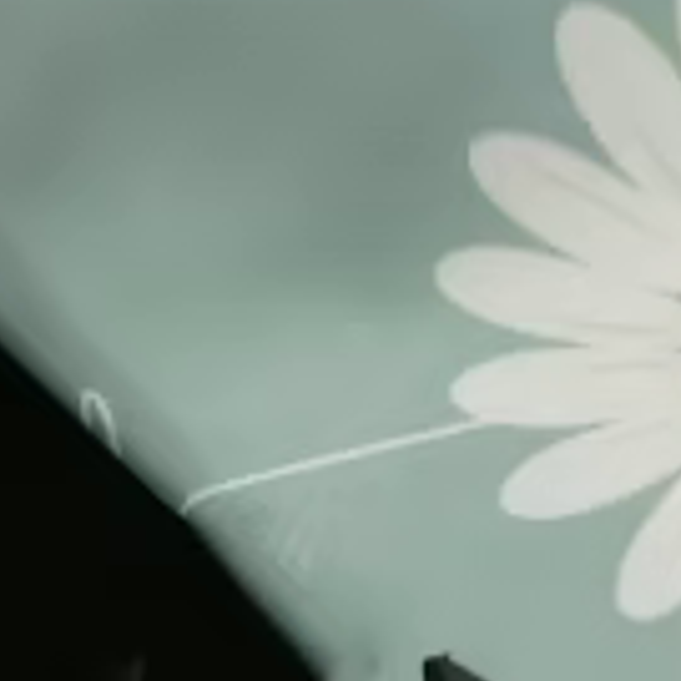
**Nearer to camera: the point at column 340, row 612, or the point at column 244, row 27?**
Between the point at column 340, row 612 and the point at column 244, row 27, the one more in the foreground is the point at column 244, row 27.

**I'd like the distance from the camera to the point at column 174, row 88. I need it in centimeters.**
The z-distance from the camera to the point at column 174, row 88 is 20.0 cm.

**Guess how far the point at column 315, row 244 is from the lens. I need it in centimeters.**
Measured from the camera, the point at column 315, row 244 is 20.1 cm away.

**how far away is the point at column 244, row 27 from the point at column 300, row 128
I need it in centimeters.**
The straight-line distance between the point at column 300, row 128 and the point at column 244, row 27 is 1.8 cm.

**Checking: how far is the point at column 552, row 63 from my camera right now (centimeters)?**
The camera sees the point at column 552, row 63 at a depth of 18.1 cm.

